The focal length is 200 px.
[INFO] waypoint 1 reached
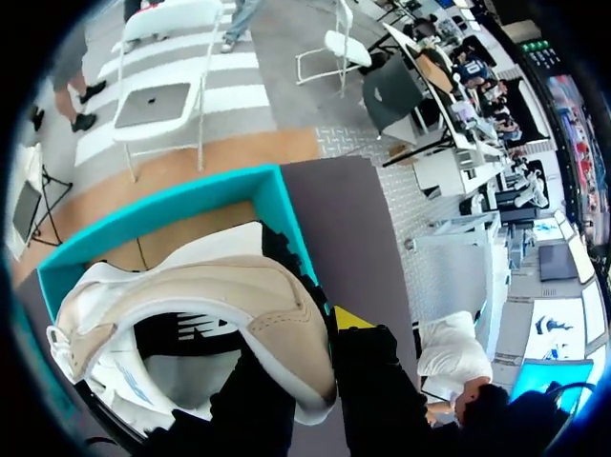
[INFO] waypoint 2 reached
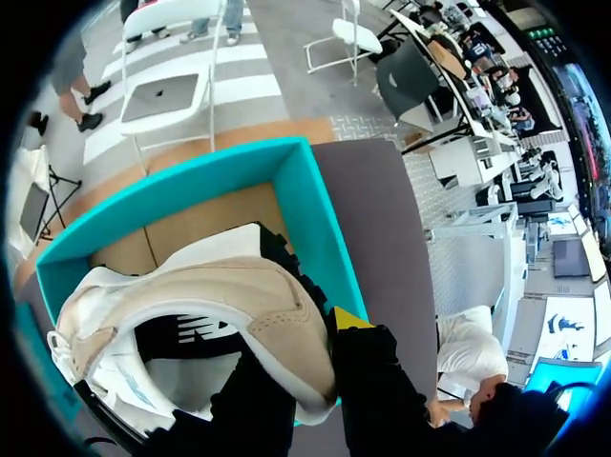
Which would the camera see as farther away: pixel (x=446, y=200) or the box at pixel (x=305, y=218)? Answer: pixel (x=446, y=200)
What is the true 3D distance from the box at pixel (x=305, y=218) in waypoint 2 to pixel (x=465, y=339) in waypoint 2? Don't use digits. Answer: three feet
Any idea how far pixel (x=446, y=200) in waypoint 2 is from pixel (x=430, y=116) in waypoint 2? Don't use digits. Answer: four feet
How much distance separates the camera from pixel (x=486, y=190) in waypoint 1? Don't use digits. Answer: nine feet
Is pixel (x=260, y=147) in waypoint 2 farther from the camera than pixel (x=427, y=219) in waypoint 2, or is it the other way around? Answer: pixel (x=427, y=219) in waypoint 2
